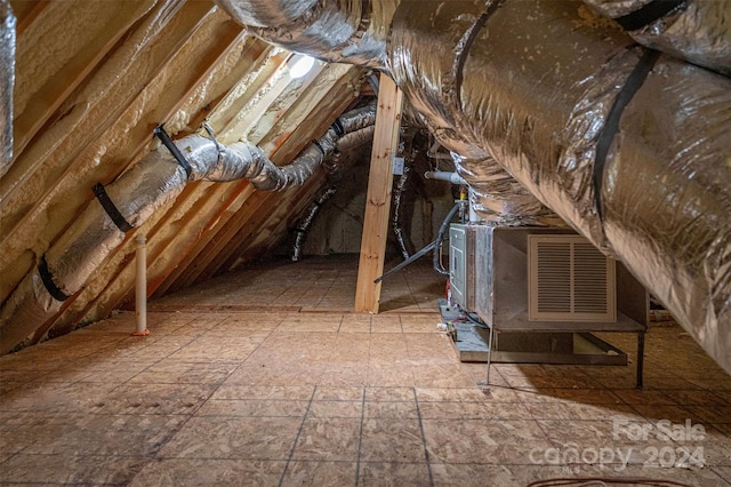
the wooden support post/the metal duct strap hanger at (x=173, y=149) closer to camera ... the metal duct strap hanger
the spot at (x=387, y=161) depth (from camera) ... 3.85 m
farther from lens, the spot at (x=158, y=53) or the vertical pipe at (x=141, y=288) ... the vertical pipe at (x=141, y=288)
range to the spot at (x=721, y=108) ... 1.21 m
the spot at (x=548, y=233) observed depth ... 2.30 m
the metal duct strap hanger at (x=173, y=149)–the wooden support post at (x=379, y=196) distance ... 1.68 m
distance from the vertical pipe at (x=141, y=288) to the spot at (x=158, y=53) ... 1.61 m
